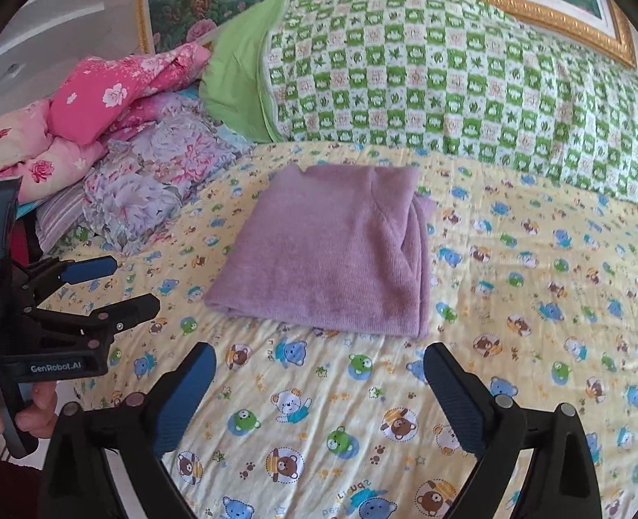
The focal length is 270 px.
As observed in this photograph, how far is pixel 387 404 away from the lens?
0.199m

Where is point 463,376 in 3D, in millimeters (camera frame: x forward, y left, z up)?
(80, -53, -42)

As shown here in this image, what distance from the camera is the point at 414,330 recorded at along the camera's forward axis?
212 millimetres

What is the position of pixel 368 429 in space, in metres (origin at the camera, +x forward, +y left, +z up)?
(0.182, -0.040, -0.138)

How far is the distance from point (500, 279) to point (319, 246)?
0.236 metres

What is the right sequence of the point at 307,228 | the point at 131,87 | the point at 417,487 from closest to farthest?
1. the point at 417,487
2. the point at 307,228
3. the point at 131,87

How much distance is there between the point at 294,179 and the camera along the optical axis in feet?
1.326

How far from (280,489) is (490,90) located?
652 millimetres

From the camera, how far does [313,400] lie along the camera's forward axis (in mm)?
208

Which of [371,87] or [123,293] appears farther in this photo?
[371,87]

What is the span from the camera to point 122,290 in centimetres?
35.4

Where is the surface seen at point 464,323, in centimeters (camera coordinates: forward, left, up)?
(25.2, -15.9, -6.8)

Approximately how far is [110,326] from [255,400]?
142 millimetres

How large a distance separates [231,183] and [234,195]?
5.3 centimetres

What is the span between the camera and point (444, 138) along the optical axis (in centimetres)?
46.8

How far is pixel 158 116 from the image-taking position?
564 millimetres

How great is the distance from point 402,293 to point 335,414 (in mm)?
122

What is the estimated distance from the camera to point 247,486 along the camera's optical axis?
146mm

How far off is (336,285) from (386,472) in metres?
0.173

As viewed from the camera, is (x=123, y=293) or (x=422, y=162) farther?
(x=422, y=162)

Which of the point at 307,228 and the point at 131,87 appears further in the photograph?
the point at 131,87

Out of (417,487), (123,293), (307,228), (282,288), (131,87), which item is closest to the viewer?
(417,487)

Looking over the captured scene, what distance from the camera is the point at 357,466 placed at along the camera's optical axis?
15.7cm
